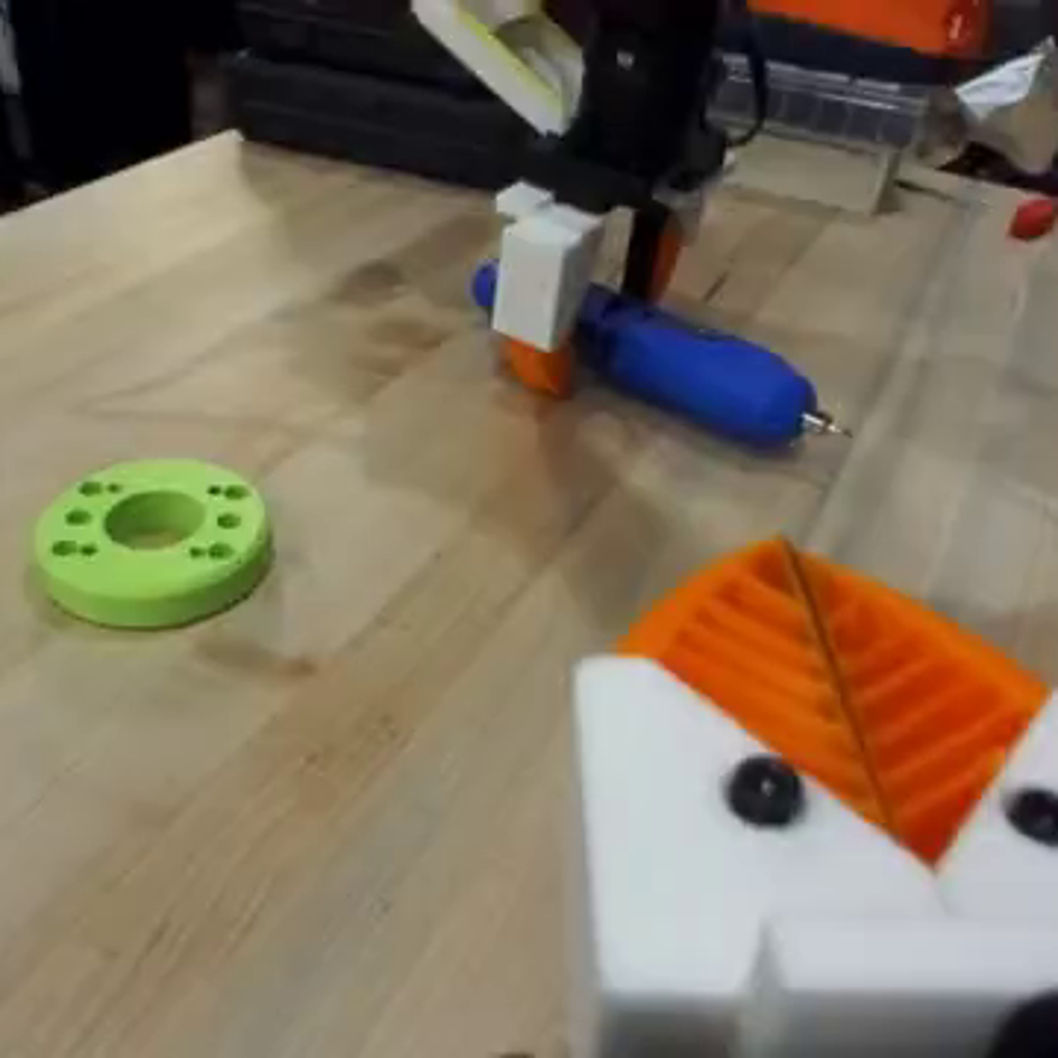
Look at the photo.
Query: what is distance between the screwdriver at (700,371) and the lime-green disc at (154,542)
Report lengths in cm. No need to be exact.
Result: 27 centimetres
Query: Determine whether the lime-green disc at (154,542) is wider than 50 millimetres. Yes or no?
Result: yes
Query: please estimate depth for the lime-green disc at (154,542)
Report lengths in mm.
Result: 439 millimetres
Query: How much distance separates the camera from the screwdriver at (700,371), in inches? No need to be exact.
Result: 21 inches
